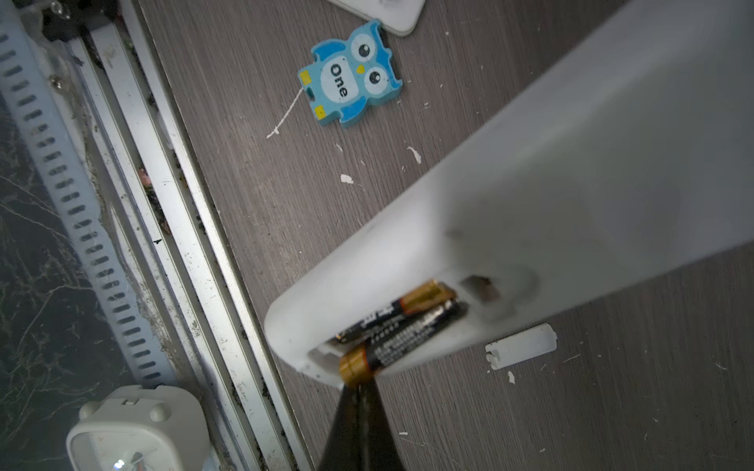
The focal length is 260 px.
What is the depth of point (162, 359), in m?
0.25
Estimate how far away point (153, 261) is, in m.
0.23
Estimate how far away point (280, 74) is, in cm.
21.4
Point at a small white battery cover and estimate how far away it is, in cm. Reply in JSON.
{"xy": [520, 344], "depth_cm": 24.2}
